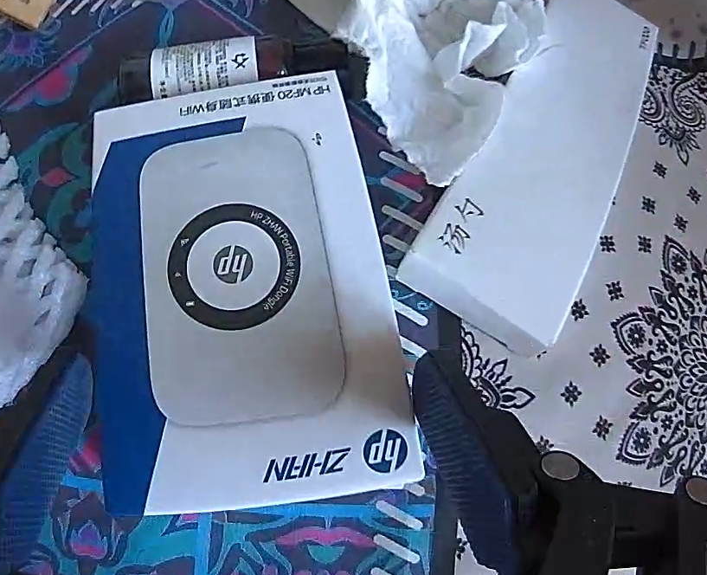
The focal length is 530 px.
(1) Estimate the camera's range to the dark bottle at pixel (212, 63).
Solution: 14.6 cm.
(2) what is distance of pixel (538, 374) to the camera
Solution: The depth is 15.1 cm.
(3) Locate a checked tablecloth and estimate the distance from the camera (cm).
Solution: I can't find the checked tablecloth in this picture.
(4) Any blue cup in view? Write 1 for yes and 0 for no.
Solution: 0
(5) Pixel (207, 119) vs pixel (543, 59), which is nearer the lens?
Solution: That's pixel (207, 119).
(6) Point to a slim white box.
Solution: (532, 171)
